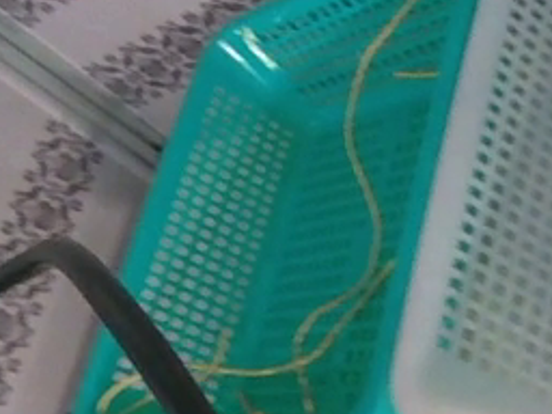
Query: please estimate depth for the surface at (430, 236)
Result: The camera is 0.417 m from the surface at (430, 236).
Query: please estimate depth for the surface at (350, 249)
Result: The camera is 0.609 m from the surface at (350, 249).
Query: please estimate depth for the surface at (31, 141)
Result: The camera is 0.865 m from the surface at (31, 141).
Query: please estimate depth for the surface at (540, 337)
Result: The camera is 0.431 m from the surface at (540, 337).
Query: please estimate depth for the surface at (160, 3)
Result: The camera is 0.764 m from the surface at (160, 3).
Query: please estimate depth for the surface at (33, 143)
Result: The camera is 0.867 m from the surface at (33, 143).
